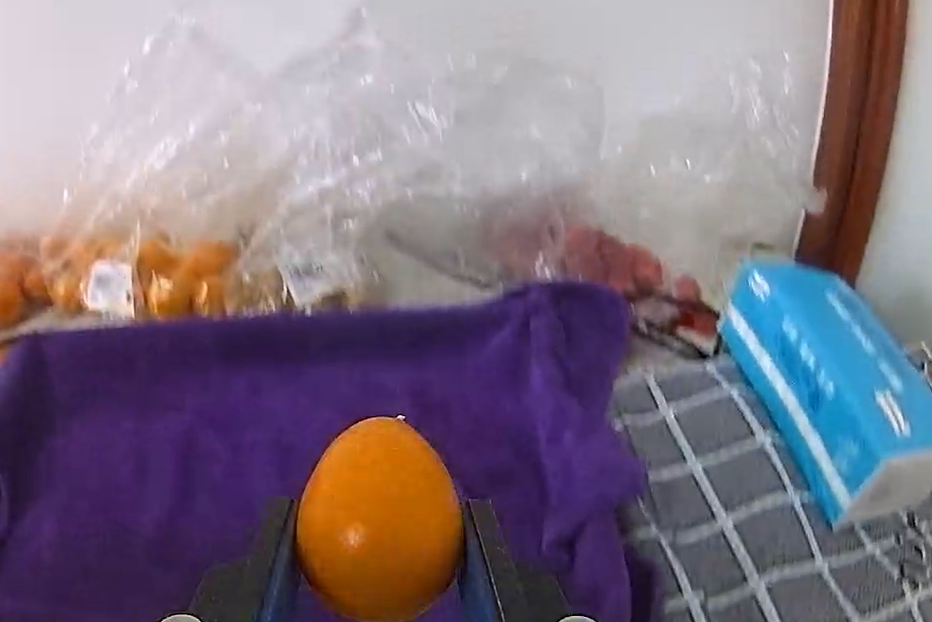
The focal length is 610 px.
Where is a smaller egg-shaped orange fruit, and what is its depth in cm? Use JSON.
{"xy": [380, 537], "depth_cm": 9.6}
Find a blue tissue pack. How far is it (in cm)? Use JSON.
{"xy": [872, 440], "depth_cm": 20.4}
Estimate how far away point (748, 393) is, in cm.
29.9
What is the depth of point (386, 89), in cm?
29.8
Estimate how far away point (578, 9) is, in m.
0.40
